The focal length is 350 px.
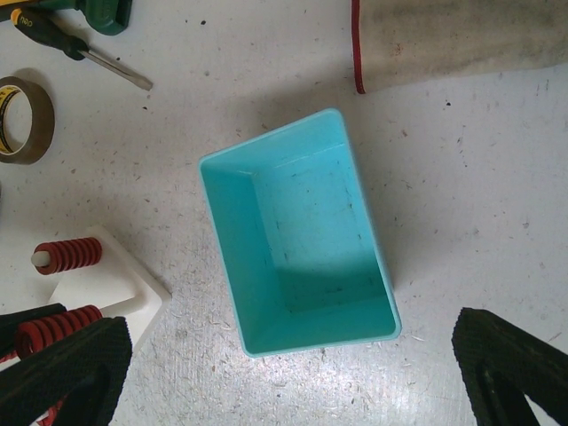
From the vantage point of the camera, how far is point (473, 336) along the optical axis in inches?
3.32

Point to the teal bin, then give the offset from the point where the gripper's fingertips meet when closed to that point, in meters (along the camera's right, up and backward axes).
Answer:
(303, 221), offset (0.017, 0.025, -0.195)

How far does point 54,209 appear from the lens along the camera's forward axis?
39.4cm

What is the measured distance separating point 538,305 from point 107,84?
1.419 ft

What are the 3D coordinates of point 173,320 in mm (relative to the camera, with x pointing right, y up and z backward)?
(-107, -108, -340)

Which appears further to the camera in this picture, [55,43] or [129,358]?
[55,43]

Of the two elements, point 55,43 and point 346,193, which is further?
point 55,43

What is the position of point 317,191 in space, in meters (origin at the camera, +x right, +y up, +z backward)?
(0.030, 0.017, -0.285)

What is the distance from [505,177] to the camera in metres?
0.241

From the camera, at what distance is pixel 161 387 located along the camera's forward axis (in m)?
0.346

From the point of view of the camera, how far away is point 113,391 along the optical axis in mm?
87

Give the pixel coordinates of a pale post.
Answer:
(38, 259)

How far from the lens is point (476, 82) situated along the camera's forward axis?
24.5 cm

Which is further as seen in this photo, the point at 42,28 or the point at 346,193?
the point at 42,28

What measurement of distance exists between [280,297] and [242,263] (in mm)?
57

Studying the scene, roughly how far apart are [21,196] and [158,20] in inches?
10.53

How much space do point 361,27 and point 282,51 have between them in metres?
0.071

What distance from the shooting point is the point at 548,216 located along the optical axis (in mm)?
232

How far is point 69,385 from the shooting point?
7.2cm
